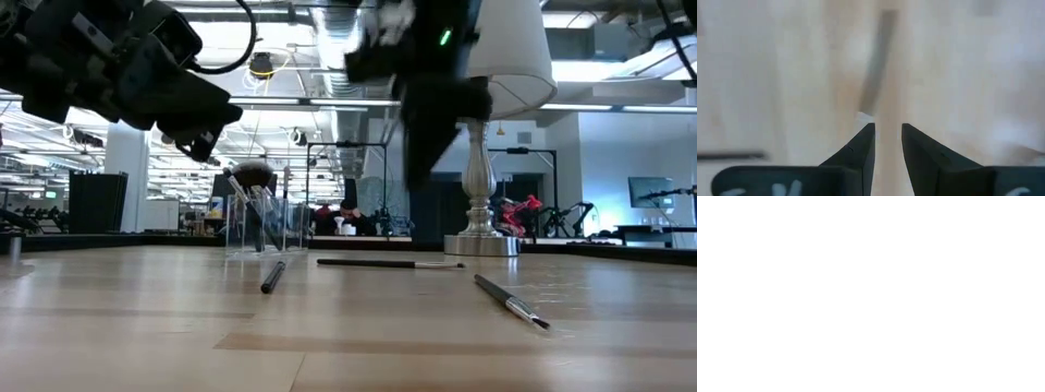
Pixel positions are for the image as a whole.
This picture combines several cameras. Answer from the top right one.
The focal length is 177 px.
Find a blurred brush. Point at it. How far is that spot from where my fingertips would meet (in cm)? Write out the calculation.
Where the fingertips would meet: at (888, 128), depth ≈ 10.9 cm
Blurred brush: at (876, 71), depth ≈ 17.9 cm
Forward = object depth - fingertip depth = 17.9 - 10.9 = 7.0 cm
Right of the fingertips ≈ -0.5 cm
Down from the fingertips ≈ -4.6 cm
Straight-line distance = √(forward² + right² + down²) = √(7.0² + (-0.5)² + (-4.6)²) = 8.4 cm
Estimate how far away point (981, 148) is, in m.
0.25
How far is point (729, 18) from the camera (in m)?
0.13
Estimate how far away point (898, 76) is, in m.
0.19
